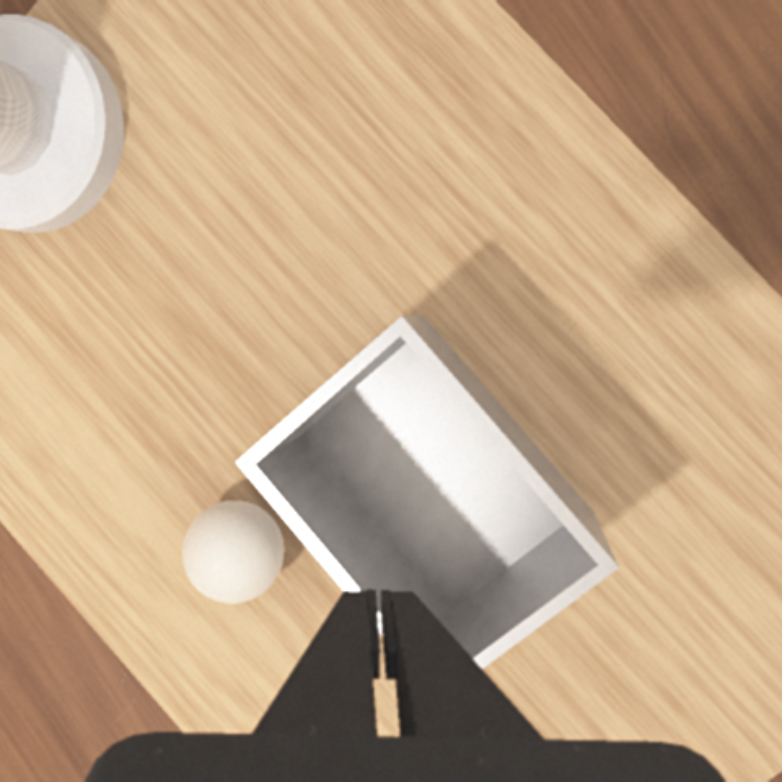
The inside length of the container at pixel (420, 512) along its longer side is 9.9 centimetres.
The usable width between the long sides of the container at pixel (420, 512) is 6.8 centimetres.
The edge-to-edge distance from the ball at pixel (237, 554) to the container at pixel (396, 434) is 2.6 centimetres.
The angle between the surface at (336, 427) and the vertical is 90 degrees.
